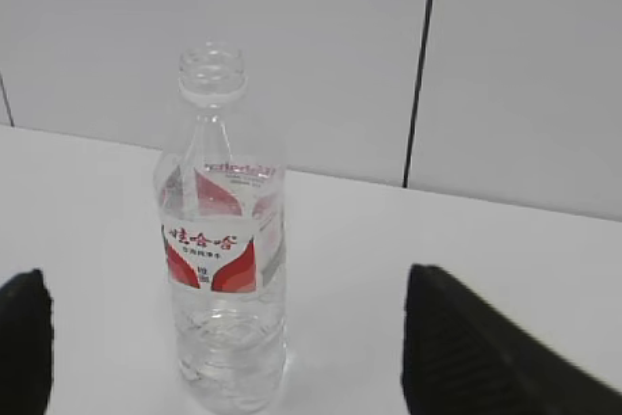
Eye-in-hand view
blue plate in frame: False
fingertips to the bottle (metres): 0.194
